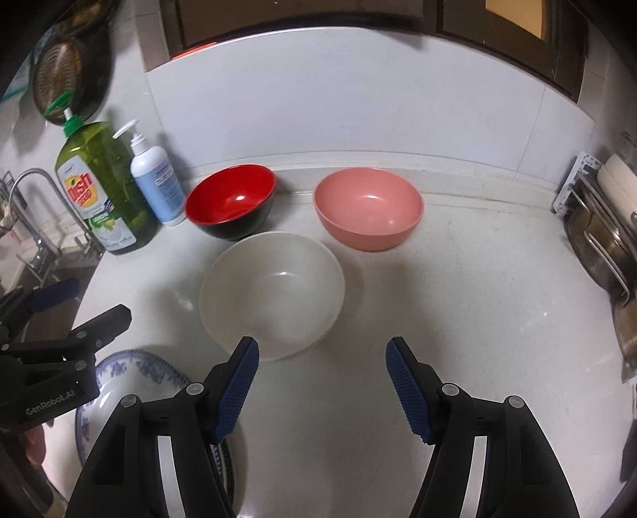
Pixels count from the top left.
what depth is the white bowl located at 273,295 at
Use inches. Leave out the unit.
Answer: 9.8
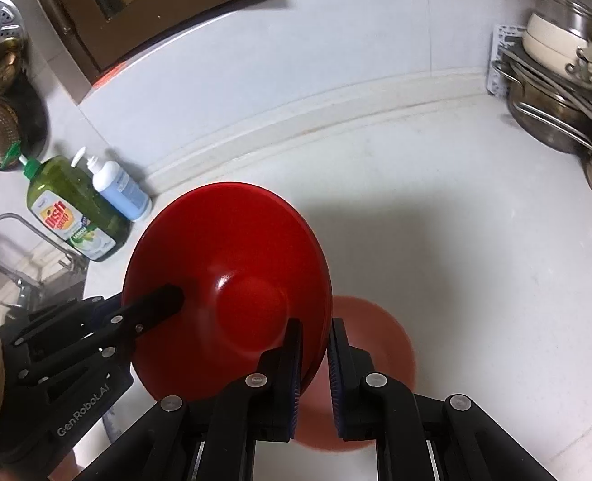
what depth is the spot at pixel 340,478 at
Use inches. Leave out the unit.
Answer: 7.3
